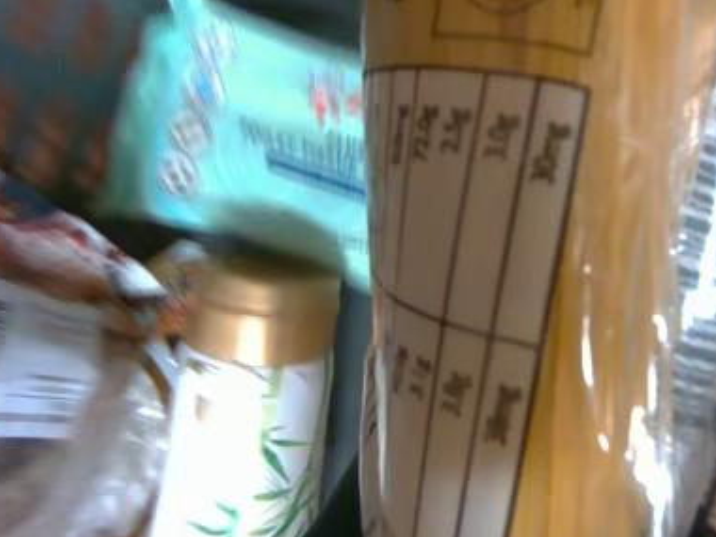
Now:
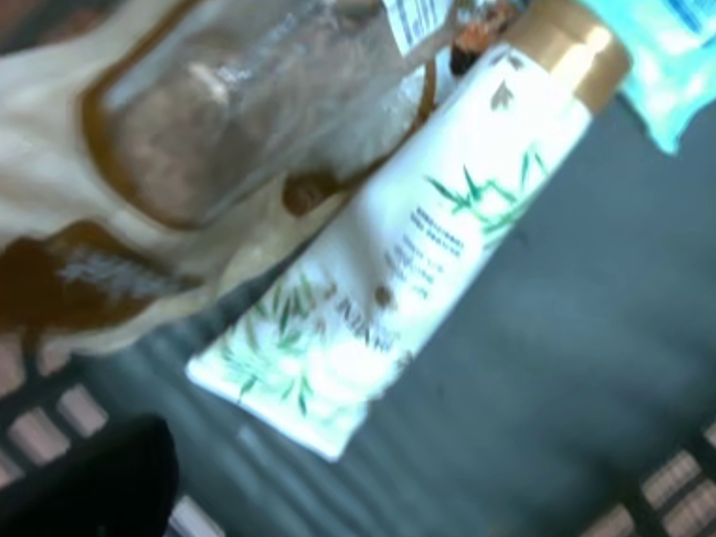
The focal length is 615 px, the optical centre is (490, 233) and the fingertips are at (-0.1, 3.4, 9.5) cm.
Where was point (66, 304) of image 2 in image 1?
out of view
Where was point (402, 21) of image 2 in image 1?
[30, 420]
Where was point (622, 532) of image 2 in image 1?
out of view
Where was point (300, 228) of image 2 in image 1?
out of view
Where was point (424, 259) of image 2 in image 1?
out of view
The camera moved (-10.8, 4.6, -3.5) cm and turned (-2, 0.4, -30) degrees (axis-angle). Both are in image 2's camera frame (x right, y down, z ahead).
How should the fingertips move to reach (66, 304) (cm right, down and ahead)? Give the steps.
Match in image 1: out of view, so can't triangulate
Depth ~ 19.1 cm
Right of the camera = (x - centre x) * depth / focal length = (66 - 490) * 19.1 / 615 = -13.2 cm
Down from the camera = (y - centre y) * depth / focal length = (304 - 233) * 19.1 / 615 = 2.2 cm
From the fingertips = (right, down, depth) - fingertips = (-13.2, 2.2, 19.1) - (-0.1, 3.4, 9.5) = (-13.1, -1.2, 9.6) cm
Between the fingers? no
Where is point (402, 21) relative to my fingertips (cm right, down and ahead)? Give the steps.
Match in image 1: (30, 420)
Lens distortion: small
Corrected for the turn = (30, 420) rotated by (2, -0.4, 30) degrees = (-2, 143)
Parallax in x = -2 - 402 = -404 px
Pixels from centre = -2 - 490 = -492 px
Depth = (focal length * move right - pixels from centre * move ahead) / parallax = (615 * (-10.8) - (-492) * (-3.5)) / (-404) = (-6642 - 1722) / (-404) = -8364 / (-404) = 20.7 cm
Right of the camera = (x - centre x) * depth / focal length = (402 - 490) * 20.7 / 615 = -3.0 cm
Down from the camera = (y - centre y) * depth / focal length = (21 - 233) * 20.7 / 615 = -7.1 cm
From the fingertips = (right, down, depth) - fingertips = (-3.0, -7.1, 20.7) - (-0.1, 3.4, 9.5) = (-2.9, -10.5, 11.2) cm
Between the fingers? no
